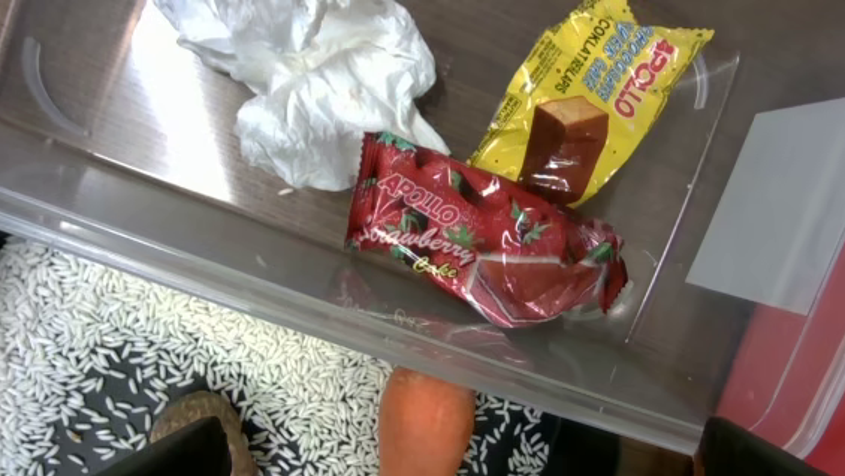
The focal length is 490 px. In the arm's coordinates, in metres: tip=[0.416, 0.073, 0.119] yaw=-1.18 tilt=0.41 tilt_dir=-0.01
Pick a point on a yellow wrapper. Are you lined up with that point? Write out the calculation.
Yellow wrapper: pixel (604, 66)
Going straight down, the gripper lands at: (440, 382)
Error right in the image ≈ 0.069 m
Error up in the image ≈ 0.105 m
Image right, in the arm's axes = (cos(yaw), sin(yaw)) = (cos(-1.18), sin(-1.18)) = (0.381, -0.925)
Image up, in the arm's axes = (-sin(yaw), cos(yaw)) = (0.925, 0.381)
Move = error right · image right + error up · image up = 0.069 · (0.381, -0.925) + 0.105 · (0.925, 0.381) = (0.123, -0.024) m
Target = tip + move = (0.416, 0.073) + (0.123, -0.024) = (0.539, 0.049) m
Length of the move = √(0.123² + (-0.024)²) = 0.125 m
Lined up (within 0.02 m)? 0.125 ≥ 0.02, so no
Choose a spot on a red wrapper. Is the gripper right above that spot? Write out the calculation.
Red wrapper: pixel (521, 256)
Going straight down, the gripper lands at: (440, 382)
Error right in the image ≈ 0.037 m
Error up in the image ≈ 0.031 m
Image right, in the arm's axes = (cos(yaw), sin(yaw)) = (cos(-1.18), sin(-1.18)) = (0.381, -0.925)
Image up, in the arm's axes = (-sin(yaw), cos(yaw)) = (0.925, 0.381)
Move = error right · image right + error up · image up = 0.037 · (0.381, -0.925) + 0.031 · (0.925, 0.381) = (0.043, -0.022) m
Target = tip + move = (0.416, 0.073) + (0.043, -0.022) = (0.459, 0.051) m
Length of the move = √(0.043² + (-0.022)²) = 0.048 m
Lined up (within 0.02 m)? 0.048 ≥ 0.02, so no
